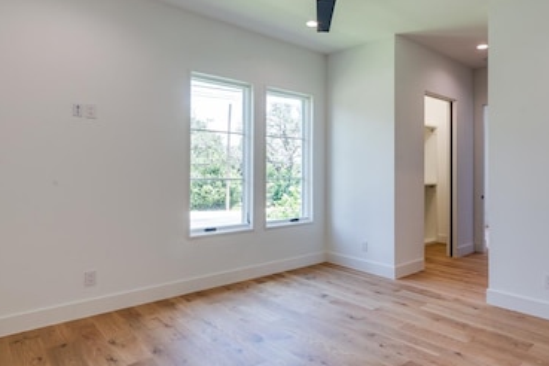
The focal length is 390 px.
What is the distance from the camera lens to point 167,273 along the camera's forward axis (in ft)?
13.4

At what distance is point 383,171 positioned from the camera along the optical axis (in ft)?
14.3

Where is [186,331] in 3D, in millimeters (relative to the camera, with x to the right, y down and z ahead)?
(-618, 1124, 3211)

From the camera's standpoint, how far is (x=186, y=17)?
4.12 meters

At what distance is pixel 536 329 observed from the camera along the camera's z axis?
2684 millimetres

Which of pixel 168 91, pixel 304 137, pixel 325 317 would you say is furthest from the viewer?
pixel 304 137

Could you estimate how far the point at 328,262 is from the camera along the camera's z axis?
5.13 m

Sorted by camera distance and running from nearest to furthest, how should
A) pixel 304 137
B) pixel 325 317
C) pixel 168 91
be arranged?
pixel 325 317 → pixel 168 91 → pixel 304 137

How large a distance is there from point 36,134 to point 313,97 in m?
2.88

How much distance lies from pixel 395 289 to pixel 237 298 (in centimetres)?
158

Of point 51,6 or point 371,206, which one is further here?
point 371,206

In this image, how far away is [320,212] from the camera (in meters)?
5.13

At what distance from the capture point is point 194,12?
413cm

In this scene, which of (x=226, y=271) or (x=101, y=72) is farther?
(x=226, y=271)

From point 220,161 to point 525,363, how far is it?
11.1 ft

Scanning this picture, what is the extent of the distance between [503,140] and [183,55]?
318 cm

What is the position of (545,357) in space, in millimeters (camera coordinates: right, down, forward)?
(1778, 1156, 2272)

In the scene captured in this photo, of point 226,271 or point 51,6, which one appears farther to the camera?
point 226,271

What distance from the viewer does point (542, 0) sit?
2.80m

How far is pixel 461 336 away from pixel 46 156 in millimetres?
3474

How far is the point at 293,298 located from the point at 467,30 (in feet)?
11.0

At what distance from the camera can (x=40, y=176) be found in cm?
346

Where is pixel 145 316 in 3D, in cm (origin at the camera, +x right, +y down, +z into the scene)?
(-102, 111, 361)
